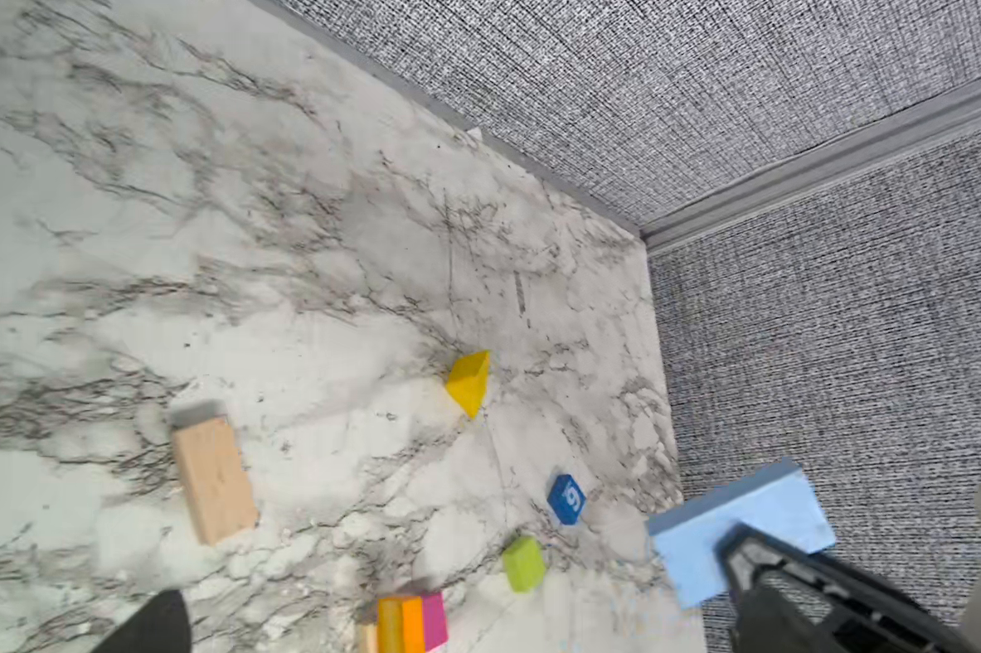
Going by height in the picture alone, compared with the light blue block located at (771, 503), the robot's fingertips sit lower.
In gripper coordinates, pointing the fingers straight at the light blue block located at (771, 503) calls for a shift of 0.117 m to the right and 0.066 m down.
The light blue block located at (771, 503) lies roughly 0.162 m from the fingertips.
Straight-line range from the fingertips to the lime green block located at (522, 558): 0.379 m.
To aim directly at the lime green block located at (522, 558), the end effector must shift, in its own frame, down.
